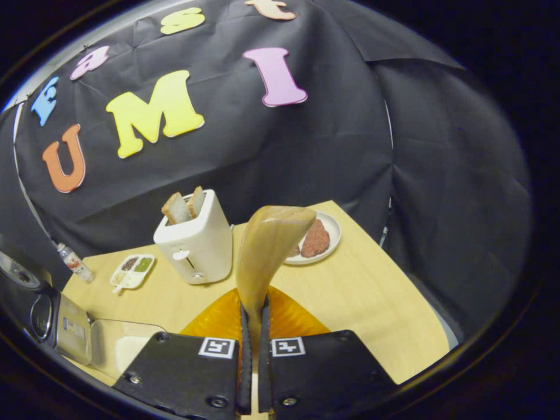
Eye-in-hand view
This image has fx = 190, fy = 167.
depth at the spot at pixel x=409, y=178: 65 centimetres
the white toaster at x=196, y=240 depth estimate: 31 centimetres
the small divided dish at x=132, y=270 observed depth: 40 centimetres
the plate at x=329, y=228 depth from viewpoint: 46 centimetres
